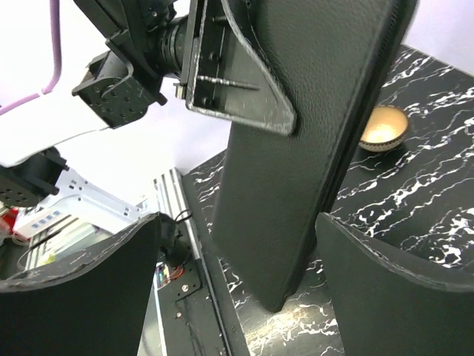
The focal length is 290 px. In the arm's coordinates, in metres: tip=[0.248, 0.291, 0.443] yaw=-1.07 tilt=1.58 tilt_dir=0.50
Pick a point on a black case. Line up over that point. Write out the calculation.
Black case: pixel (329, 50)
Where the gripper would land: (273, 265)
Offset right in the picture ≈ 0.067 m
Offset up in the picture ≈ 0.062 m
Picture right, in the arm's axes = (cos(yaw), sin(yaw)) = (cos(-1.07), sin(-1.07)) = (0.480, -0.877)
Picture up, in the arm's axes = (-sin(yaw), cos(yaw)) = (0.877, 0.480)
Move = offset right · picture right + offset up · picture up = 0.067 · (0.480, -0.877) + 0.062 · (0.877, 0.480) = (0.087, -0.029) m
New position = tip + move = (0.248, 0.291) + (0.087, -0.029) = (0.335, 0.262) m
Distance to move = √(0.087² + (-0.029)²) = 0.092 m
Already lined up (within 0.02 m)? 0.092 ≥ 0.02, so no
